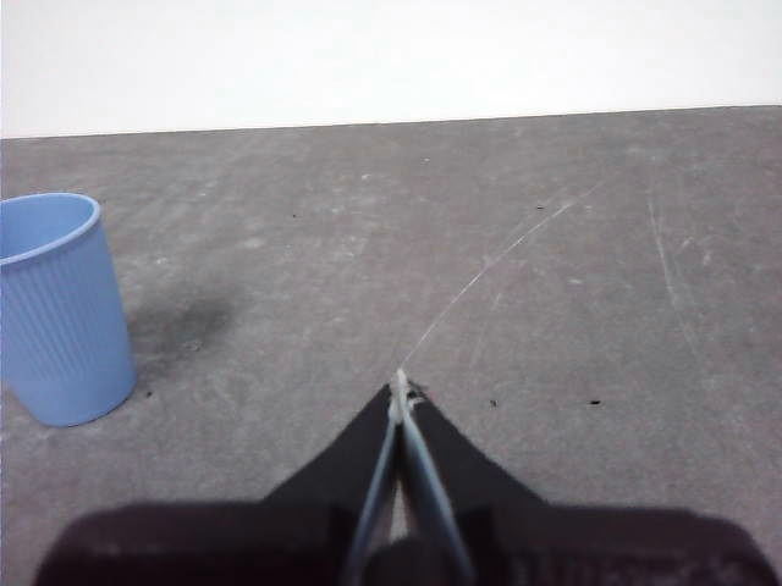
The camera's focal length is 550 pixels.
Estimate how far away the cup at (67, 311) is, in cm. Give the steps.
True size ≈ 12.5 cm
Endpoints: (67, 193), (67, 425)
Size in the image = 425 - 193 = 232 px
Depth = focal length · true size / size in the image = 550 · 12.5 / 232 = 29.6 cm
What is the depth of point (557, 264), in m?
0.408
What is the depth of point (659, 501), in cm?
24.1
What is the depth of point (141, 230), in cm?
50.3
